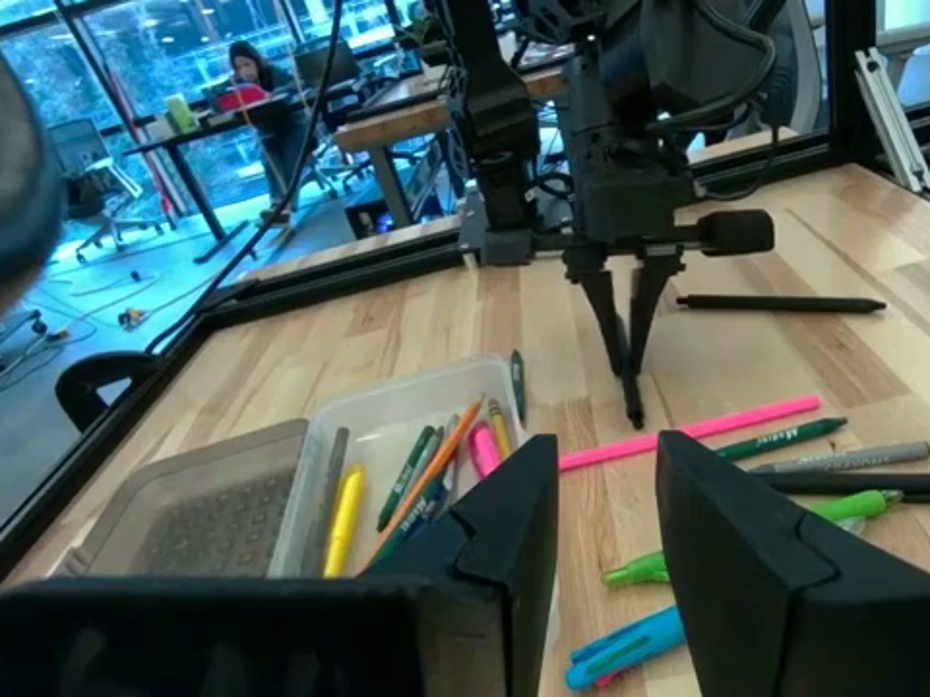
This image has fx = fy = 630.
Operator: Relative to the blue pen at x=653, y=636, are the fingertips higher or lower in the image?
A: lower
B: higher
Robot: B
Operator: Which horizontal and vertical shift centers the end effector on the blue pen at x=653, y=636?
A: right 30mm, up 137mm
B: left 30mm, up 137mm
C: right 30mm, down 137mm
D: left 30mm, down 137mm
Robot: C
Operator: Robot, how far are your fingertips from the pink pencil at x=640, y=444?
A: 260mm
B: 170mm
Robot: A
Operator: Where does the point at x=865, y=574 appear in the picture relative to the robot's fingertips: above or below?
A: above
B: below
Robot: B
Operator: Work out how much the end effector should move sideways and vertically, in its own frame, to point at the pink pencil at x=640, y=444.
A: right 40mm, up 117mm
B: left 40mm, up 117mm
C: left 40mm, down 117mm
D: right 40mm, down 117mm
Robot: D
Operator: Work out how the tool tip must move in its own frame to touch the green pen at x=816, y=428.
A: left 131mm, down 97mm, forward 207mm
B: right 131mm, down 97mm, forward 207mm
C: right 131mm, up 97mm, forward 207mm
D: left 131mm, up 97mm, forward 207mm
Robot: B
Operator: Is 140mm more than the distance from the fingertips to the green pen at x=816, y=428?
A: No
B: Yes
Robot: A
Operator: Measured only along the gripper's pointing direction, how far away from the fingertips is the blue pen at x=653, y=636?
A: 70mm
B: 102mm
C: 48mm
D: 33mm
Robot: B
